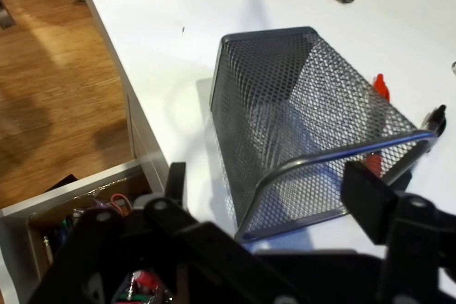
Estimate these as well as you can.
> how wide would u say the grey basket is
My estimate is 12.0 centimetres.
